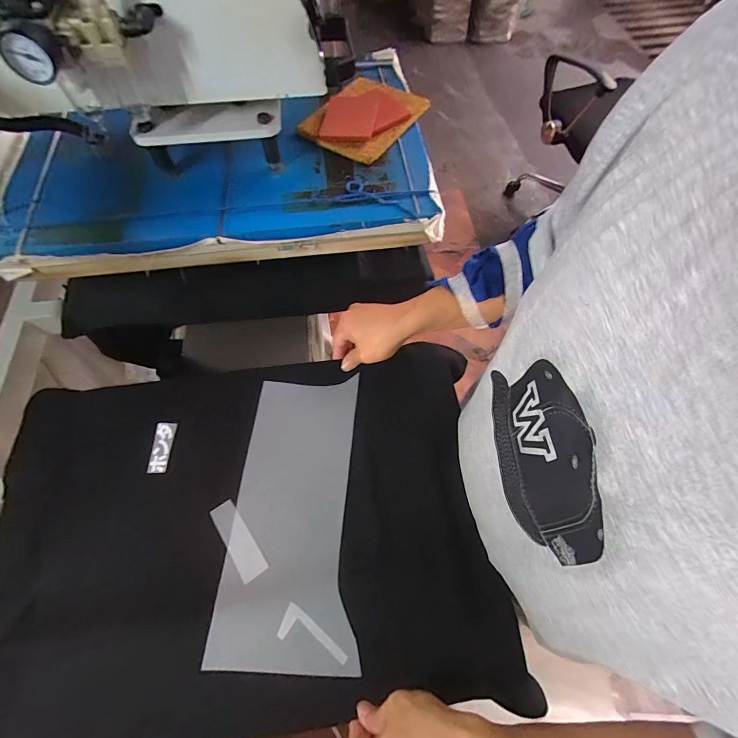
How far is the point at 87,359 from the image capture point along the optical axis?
1.017 metres

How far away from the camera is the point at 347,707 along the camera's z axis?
36.2cm

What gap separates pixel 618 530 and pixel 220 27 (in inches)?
22.02

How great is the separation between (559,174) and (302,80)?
2131 millimetres

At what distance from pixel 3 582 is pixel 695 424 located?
0.643 m

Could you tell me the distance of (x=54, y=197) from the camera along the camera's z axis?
1.626 ft

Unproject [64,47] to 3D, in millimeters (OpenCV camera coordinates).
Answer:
(-287, -303, 345)

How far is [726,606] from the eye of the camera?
15.0cm

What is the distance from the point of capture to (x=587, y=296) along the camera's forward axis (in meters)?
0.218

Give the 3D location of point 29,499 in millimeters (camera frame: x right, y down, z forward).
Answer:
(-404, 155, 434)

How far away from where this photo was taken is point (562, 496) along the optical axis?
0.794 ft

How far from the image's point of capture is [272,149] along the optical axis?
53.6 centimetres

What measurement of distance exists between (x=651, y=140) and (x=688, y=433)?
16.3cm

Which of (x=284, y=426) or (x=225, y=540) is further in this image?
(x=284, y=426)

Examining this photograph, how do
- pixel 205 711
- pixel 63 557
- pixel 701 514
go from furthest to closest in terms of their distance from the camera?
pixel 63 557 → pixel 205 711 → pixel 701 514

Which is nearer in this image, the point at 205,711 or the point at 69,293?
the point at 205,711

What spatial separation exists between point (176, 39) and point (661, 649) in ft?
2.095

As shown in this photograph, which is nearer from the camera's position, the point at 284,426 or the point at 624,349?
the point at 624,349

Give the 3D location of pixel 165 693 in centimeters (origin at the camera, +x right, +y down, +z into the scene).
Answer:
(-20.0, 31.8, 35.9)

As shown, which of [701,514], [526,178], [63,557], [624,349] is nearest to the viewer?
[701,514]

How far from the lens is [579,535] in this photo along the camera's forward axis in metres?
0.228

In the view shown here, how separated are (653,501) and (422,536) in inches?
12.43

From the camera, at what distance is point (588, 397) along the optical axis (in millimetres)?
218
